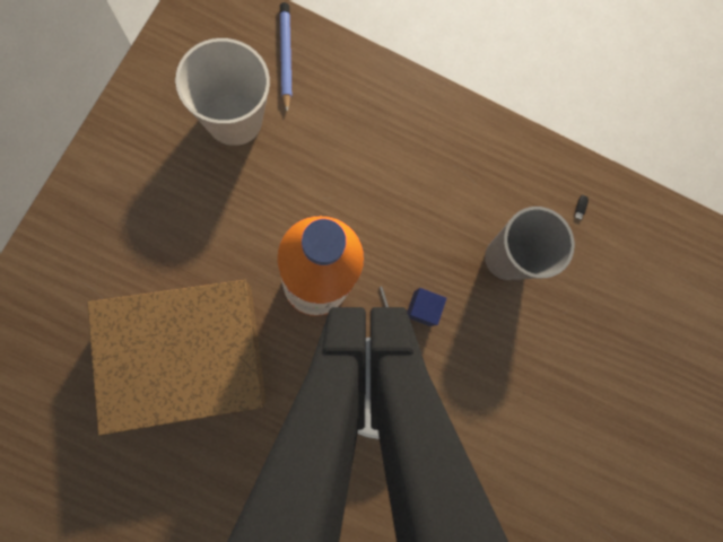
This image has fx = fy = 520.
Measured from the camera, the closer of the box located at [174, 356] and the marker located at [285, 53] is the box.
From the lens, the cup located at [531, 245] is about 23 in away.
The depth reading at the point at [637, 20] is 64 in.
